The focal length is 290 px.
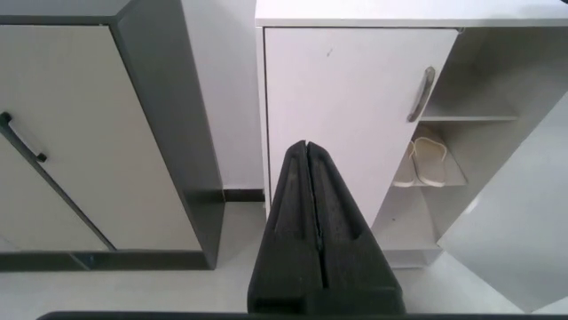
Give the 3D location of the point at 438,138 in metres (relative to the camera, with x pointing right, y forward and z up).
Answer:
(0.421, 0.777, 0.069)

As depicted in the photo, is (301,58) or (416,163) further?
(416,163)

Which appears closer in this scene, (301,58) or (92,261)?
(301,58)

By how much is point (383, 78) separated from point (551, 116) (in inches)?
11.98

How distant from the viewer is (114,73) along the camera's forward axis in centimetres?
39.4

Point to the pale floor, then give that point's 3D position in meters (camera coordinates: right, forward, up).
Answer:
(240,232), at (-0.141, 1.001, -0.233)

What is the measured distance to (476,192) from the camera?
643mm

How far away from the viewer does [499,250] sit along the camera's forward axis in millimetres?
664

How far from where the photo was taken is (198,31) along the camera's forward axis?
0.631 m

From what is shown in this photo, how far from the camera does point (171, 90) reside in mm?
536

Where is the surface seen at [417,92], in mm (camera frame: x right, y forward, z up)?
(195, 416, 103)

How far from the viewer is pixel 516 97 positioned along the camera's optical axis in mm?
544

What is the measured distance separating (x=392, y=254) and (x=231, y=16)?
80.0cm

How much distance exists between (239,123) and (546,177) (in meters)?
0.676

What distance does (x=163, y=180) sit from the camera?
0.563 m

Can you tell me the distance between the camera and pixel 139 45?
16.24 inches

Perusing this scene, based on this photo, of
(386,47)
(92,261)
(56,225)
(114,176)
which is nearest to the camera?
(386,47)

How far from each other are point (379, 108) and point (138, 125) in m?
0.372
